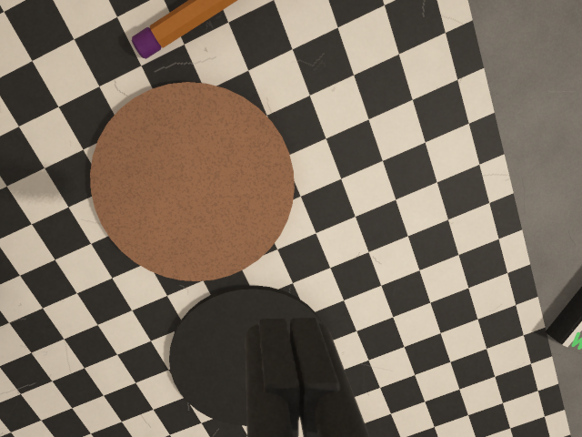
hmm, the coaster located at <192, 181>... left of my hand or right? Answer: Left.
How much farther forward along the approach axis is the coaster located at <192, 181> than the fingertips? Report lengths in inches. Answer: 3.8 inches.
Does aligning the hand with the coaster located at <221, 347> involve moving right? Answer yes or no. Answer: No.
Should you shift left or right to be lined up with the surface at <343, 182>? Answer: Right.
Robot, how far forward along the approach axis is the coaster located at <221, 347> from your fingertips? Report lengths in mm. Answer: 98 millimeters.
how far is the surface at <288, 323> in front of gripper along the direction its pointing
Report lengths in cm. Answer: 9.9 centimeters.
